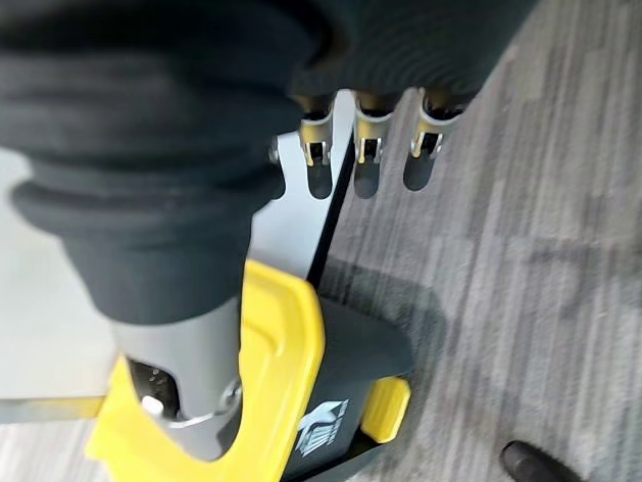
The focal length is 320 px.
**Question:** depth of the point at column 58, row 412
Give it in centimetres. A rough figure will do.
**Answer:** About 42 centimetres

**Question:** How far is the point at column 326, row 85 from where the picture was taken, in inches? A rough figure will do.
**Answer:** About 3 inches

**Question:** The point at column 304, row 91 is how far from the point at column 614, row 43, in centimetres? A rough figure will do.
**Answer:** About 89 centimetres

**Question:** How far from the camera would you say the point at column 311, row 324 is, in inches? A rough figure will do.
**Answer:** About 13 inches

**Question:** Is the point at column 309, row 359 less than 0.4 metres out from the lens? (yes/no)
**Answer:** Yes

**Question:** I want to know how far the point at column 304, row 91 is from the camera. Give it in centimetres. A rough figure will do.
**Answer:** About 7 centimetres

